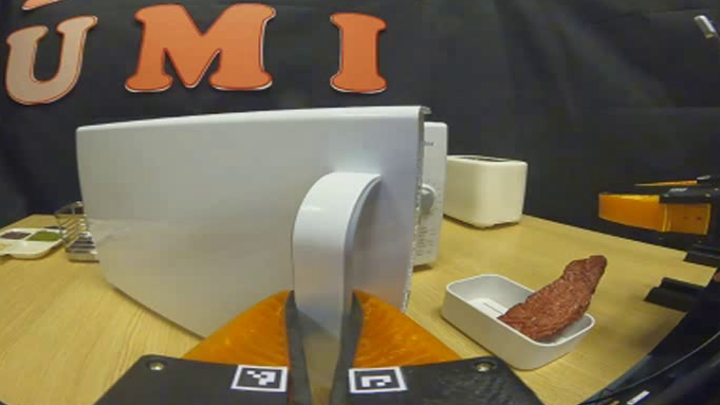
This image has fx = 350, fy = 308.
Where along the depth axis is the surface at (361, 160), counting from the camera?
5.2 inches.
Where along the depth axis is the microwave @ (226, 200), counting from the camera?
6.3 inches.
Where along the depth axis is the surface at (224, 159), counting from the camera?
6.0 inches.
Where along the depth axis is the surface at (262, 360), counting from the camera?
3.4 inches.
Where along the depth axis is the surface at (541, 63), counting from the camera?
33.8 inches.
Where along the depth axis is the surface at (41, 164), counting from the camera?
24.4 inches.
